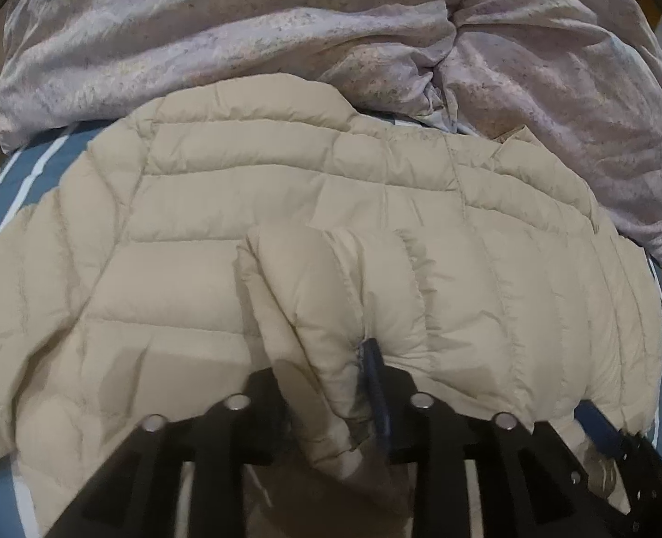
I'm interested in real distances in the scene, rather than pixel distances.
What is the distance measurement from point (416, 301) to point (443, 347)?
2.4 centimetres

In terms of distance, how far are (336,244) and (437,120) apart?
0.661ft

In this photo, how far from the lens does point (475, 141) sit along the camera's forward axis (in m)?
0.200

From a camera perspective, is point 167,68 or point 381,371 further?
point 167,68

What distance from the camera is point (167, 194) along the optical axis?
136mm

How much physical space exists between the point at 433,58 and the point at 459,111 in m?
0.059

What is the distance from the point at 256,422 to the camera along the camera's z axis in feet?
0.241

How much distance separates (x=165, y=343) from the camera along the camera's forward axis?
4.11 inches

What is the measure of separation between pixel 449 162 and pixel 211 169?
0.148 m

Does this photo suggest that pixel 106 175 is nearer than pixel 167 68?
Yes

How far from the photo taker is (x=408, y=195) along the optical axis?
157mm

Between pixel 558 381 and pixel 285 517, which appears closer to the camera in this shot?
pixel 285 517

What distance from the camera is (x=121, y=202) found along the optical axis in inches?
5.15

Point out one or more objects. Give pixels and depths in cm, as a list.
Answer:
- beige puffer jacket (284,237): 10.7 cm

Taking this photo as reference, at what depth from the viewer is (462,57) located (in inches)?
7.58

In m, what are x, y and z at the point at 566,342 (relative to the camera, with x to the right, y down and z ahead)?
(0.141, 0.042, 0.121)

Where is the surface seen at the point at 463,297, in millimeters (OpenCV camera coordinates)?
(62, 13, 122)

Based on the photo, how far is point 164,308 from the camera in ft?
0.364
